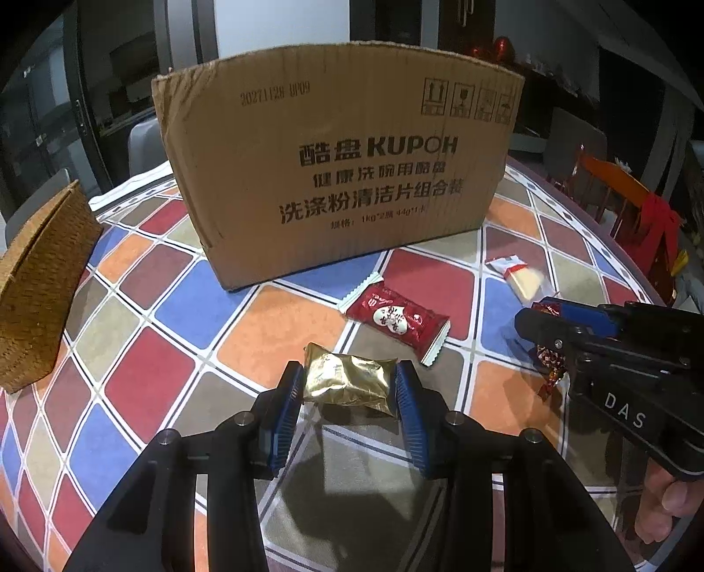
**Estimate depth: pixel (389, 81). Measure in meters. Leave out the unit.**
0.103

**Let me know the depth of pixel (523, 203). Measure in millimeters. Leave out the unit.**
273

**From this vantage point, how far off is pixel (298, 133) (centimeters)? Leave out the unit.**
11.4

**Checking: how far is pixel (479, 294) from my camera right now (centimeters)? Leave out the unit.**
18.2

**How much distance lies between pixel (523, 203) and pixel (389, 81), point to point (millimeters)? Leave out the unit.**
262

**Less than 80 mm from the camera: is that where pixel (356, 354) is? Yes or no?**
no

